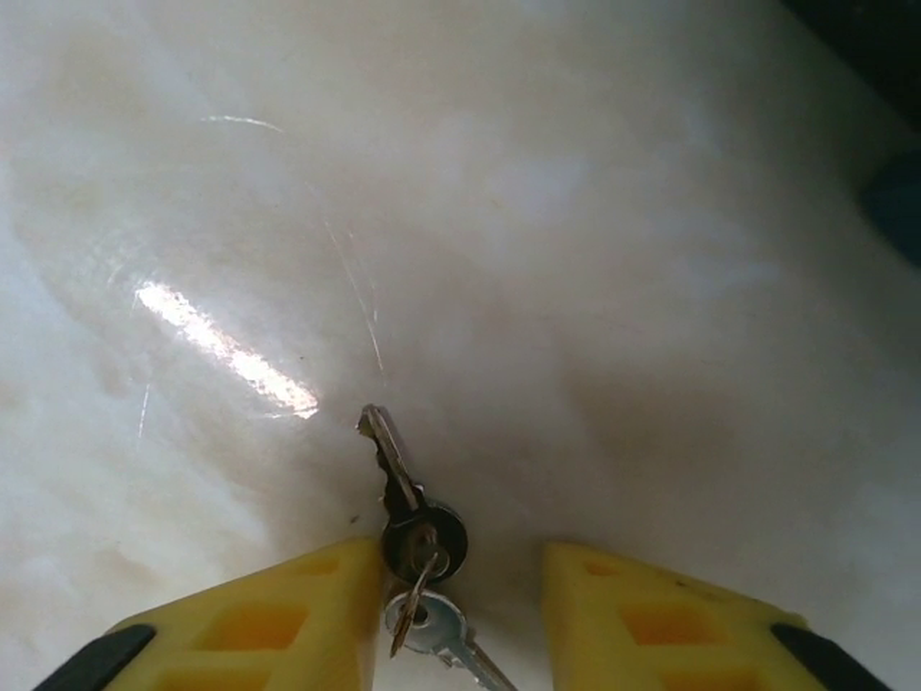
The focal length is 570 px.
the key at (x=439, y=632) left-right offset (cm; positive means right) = -0.4
